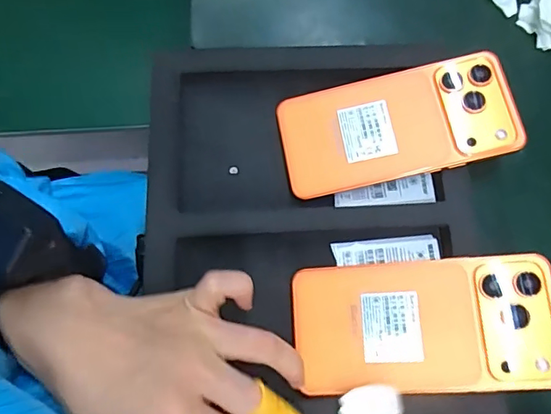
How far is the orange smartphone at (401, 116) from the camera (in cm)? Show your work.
Opposite edges: (283, 152), (514, 99)
Actual size parallel to the image plane ≈ 16.7 cm
Size in the image = √((514 - 283)² + (152 - 99)²) = 237 px
Focal length ≈ 480 px
Distance = focal length × actual size / size in the image = 480 × 16.7 / 237 = 33.8 cm
